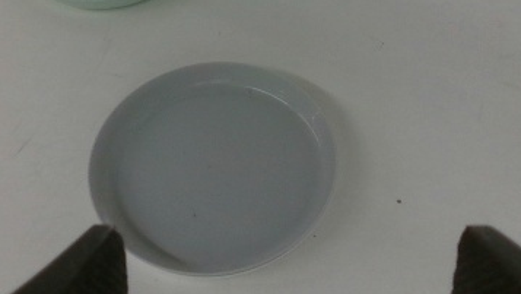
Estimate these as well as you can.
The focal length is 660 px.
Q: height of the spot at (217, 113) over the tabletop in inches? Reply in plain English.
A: Its height is 0.0 inches.
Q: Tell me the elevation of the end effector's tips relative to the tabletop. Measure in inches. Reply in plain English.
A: The drop is 12.6 inches.
